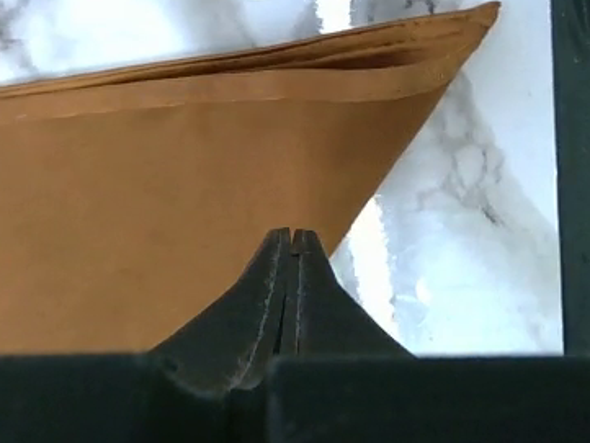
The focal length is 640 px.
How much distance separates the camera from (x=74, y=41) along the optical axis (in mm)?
194

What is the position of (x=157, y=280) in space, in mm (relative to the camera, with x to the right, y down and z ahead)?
(-46, 19, 220)

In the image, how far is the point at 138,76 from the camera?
192 millimetres

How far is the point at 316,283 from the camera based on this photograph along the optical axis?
111 millimetres

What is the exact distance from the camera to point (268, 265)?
12.1cm

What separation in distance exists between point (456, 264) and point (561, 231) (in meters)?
0.03

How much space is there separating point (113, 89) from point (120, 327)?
8.6cm

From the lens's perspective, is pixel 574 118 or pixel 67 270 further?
pixel 67 270

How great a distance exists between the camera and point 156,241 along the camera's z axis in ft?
0.70

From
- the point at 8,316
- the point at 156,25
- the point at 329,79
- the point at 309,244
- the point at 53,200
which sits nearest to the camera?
the point at 309,244

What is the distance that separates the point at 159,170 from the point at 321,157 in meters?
0.05

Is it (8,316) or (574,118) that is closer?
(574,118)

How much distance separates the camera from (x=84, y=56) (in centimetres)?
19.5

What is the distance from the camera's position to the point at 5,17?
197 millimetres

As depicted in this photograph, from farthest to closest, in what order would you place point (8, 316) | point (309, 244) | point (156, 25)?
point (8, 316) → point (156, 25) → point (309, 244)

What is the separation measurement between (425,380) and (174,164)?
0.17 m

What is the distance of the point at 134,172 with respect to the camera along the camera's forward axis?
0.674 ft

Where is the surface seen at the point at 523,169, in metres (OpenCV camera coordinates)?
(0.064, -0.015, 0.177)

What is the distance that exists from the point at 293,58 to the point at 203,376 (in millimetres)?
120

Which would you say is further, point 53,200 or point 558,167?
point 53,200

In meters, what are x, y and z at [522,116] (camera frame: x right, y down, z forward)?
(0.062, -0.029, 0.171)

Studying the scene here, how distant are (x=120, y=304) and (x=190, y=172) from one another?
0.06 meters

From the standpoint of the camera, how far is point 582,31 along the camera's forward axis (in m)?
0.16
